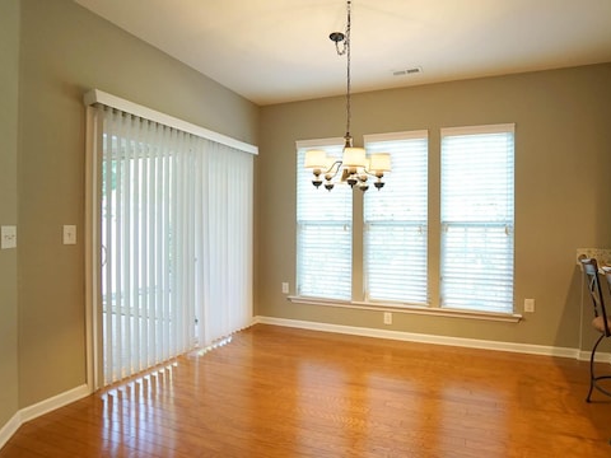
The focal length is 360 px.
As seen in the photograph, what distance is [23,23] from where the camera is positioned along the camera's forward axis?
2.46 m

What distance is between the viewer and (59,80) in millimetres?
2663

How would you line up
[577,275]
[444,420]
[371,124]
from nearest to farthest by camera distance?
[444,420] < [577,275] < [371,124]

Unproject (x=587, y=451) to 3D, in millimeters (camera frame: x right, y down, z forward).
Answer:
(1604, 1264, 1866)

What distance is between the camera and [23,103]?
2.47m

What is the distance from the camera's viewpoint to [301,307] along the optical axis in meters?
4.54

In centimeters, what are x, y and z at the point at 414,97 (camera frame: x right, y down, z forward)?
(123, -147, 388)

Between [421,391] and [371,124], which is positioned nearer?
[421,391]

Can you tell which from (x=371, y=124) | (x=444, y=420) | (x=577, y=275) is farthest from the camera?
(x=371, y=124)

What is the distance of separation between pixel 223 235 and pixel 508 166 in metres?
3.16

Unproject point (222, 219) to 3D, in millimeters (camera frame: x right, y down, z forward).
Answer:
(-911, -107, 4114)

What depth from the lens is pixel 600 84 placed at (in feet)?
10.2

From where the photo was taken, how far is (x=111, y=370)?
9.77ft

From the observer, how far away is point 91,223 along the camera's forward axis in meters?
2.83

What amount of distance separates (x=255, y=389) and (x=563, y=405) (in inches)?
89.4

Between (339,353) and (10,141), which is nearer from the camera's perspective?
(10,141)

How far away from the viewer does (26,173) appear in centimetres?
249

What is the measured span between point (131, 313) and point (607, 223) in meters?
4.34

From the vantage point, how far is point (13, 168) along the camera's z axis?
2366 millimetres

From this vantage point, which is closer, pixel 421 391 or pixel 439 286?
pixel 421 391

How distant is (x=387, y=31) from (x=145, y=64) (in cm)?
210

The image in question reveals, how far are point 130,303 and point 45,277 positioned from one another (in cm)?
64

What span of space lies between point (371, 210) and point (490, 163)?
1.37 meters
